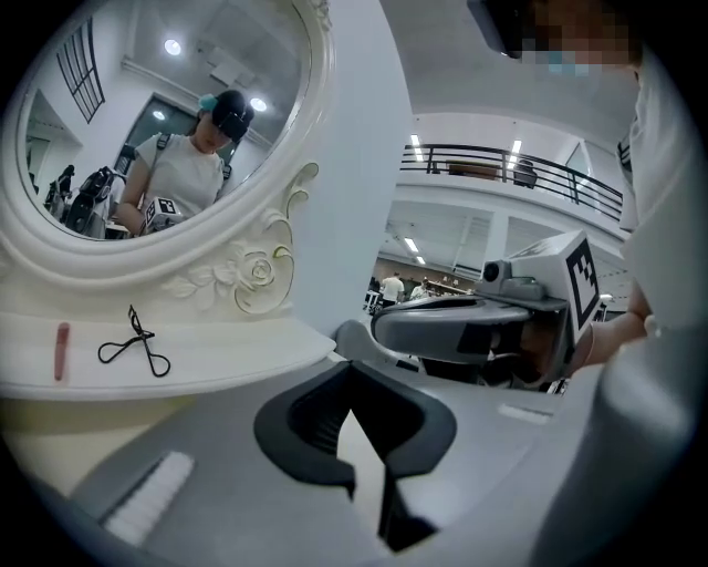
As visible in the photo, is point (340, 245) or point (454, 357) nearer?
point (454, 357)

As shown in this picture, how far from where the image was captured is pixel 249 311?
265 mm

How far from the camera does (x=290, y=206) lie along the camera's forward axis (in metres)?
0.279

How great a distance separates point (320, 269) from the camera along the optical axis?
458 millimetres

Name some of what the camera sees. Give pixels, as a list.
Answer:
- black railing (499, 171)

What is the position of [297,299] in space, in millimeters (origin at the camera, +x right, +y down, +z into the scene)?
(-138, 48, 412)

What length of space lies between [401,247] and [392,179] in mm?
3438

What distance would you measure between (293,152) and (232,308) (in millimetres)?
281

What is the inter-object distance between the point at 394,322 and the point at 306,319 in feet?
1.309

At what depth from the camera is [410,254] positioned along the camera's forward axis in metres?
4.006

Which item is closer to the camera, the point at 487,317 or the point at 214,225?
the point at 487,317

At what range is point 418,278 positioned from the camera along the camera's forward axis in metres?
4.245

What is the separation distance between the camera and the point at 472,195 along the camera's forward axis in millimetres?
2059

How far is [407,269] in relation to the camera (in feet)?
14.400

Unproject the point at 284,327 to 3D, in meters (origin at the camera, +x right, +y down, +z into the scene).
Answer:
(-0.130, 0.091, 0.307)

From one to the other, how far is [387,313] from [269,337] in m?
0.226

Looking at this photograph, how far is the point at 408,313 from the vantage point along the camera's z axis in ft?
0.347

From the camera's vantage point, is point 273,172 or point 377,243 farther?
point 377,243
